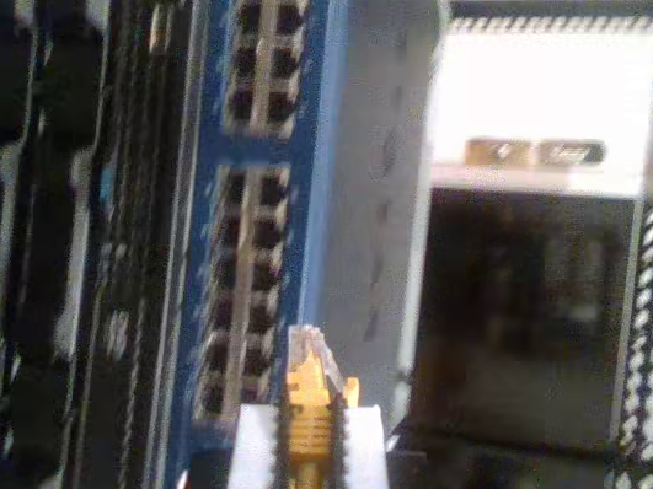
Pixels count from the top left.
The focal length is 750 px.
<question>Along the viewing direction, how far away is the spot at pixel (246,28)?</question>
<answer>26.0 cm.</answer>
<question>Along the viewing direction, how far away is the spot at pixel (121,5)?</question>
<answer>26.2 cm.</answer>
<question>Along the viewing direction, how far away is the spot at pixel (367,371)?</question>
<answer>38.3 cm.</answer>
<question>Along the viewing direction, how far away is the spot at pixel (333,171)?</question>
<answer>27.4 cm.</answer>
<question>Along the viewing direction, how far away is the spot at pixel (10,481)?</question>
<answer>26.2 cm.</answer>
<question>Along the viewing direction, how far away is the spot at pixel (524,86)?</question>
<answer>83.0 cm.</answer>
